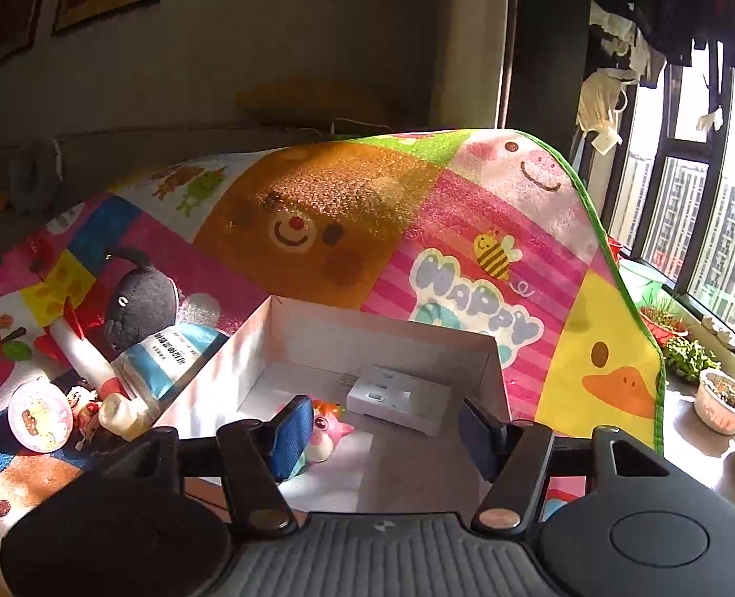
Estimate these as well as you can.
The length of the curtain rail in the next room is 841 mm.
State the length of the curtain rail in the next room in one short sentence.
The curtain rail in the next room is 841 mm long.
Please report the distance between the lens and the box at x=378, y=346. Reply in plain English.
The camera depth at the box at x=378, y=346 is 12.8 in.
What is the depth value of the spot at x=153, y=211? Reply in plain English.
The camera depth at the spot at x=153, y=211 is 16.2 in.
Judging by depth only, is the white adapter at x=400, y=397 nearer to the viewer than the spot at x=604, y=293? Yes or no?
Yes.
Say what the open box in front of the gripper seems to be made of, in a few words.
Cardboard or stiff paper
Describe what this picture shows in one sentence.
A black gripper reaches toward an open box holding a small colourful toy and a white device, with a bright cartoon mat behind it and various items to the left, near a sunny window with potted plants.
How far does the camera sit from the spot at x=491, y=389? Reply in plain English.
The estimated depth of the spot at x=491, y=389 from the camera is 11.0 in.
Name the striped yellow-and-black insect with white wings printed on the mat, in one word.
Bee
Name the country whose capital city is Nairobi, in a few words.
Kenya, in East Africa
